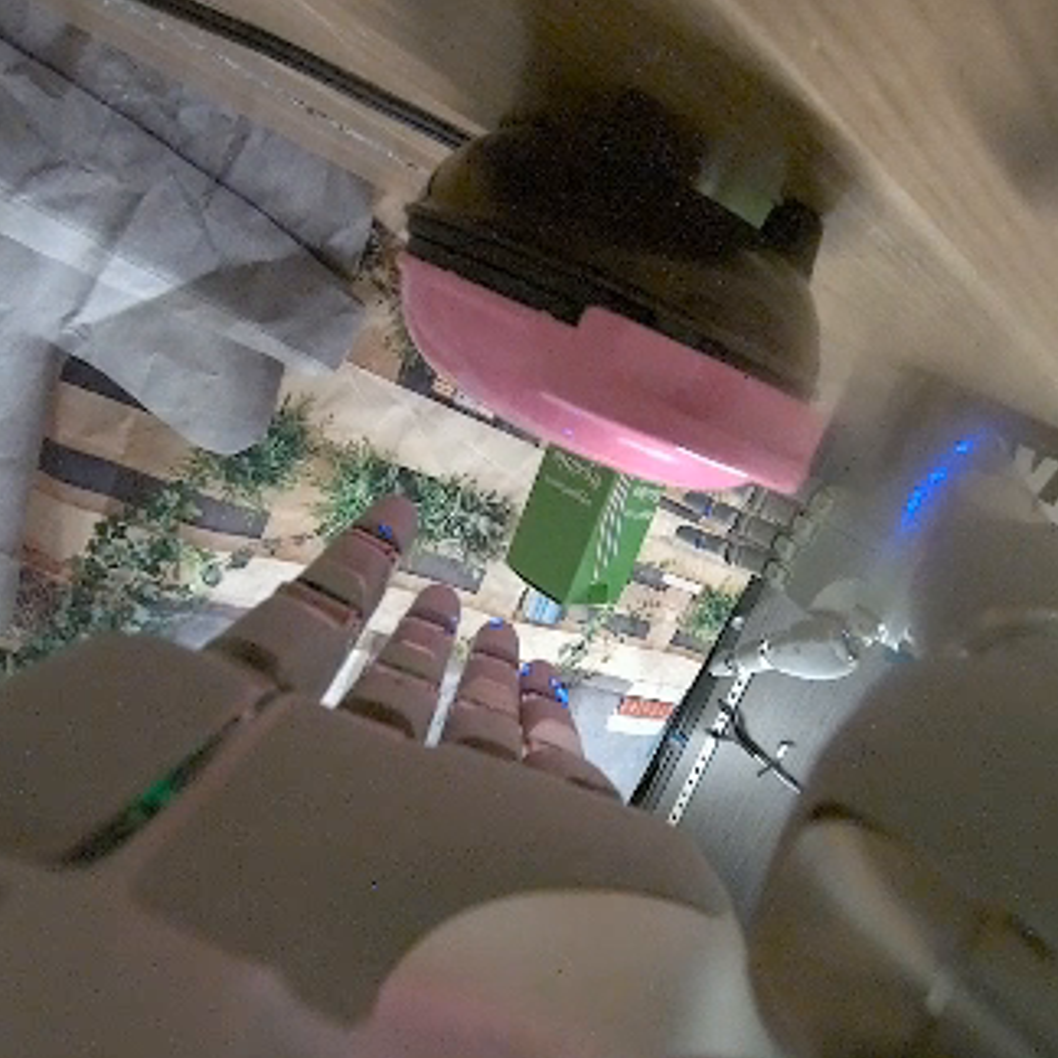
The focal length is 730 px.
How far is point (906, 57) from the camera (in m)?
0.10
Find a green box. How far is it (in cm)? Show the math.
Position in the image: (589, 511)
Edges: (522, 512), (636, 554)
Size in pixels = √((636 − 522)² + (554 − 512)²) = 121 px
True size ≈ 8.5 cm
Distance = focal length × true size ÷ size in pixels = 730 × 8.5 ÷ 121 = 51.3 cm
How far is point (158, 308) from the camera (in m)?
0.64
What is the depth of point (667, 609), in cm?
117.4
